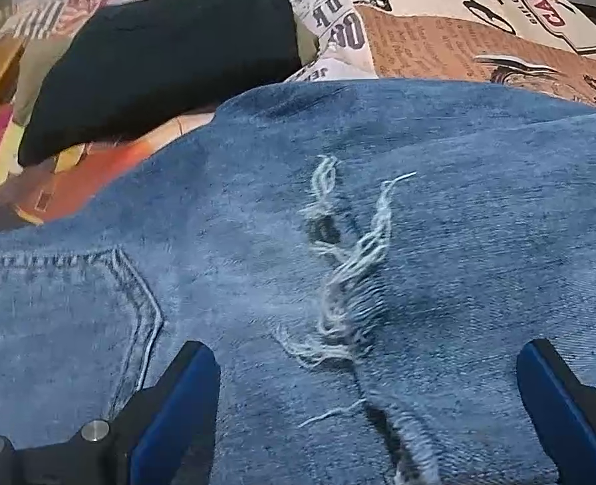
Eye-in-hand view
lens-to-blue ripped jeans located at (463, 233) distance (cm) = 12.4
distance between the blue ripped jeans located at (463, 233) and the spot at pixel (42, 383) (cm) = 16.5
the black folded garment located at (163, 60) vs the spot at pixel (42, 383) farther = black folded garment located at (163, 60)
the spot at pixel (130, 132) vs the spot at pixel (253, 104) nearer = spot at pixel (253, 104)
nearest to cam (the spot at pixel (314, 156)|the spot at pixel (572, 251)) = spot at pixel (572, 251)
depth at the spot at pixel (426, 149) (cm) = 15.3
